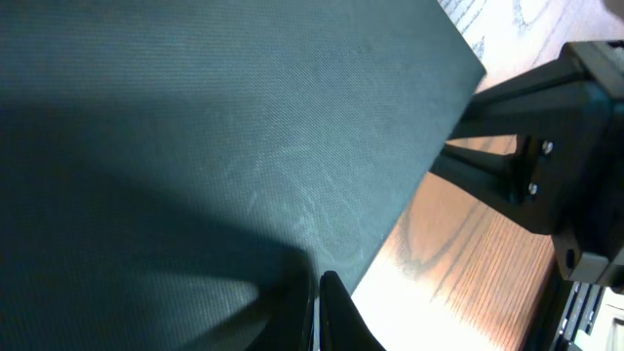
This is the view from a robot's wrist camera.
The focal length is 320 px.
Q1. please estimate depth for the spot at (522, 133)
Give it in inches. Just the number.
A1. 4.9

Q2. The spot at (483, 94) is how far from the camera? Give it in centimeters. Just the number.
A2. 14.4

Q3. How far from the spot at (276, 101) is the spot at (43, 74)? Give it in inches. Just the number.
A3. 2.0

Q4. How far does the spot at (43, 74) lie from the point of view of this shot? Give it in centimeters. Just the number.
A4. 6.4

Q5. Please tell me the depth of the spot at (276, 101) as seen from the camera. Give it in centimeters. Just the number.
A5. 8.8

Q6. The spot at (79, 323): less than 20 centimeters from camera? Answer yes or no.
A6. Yes.

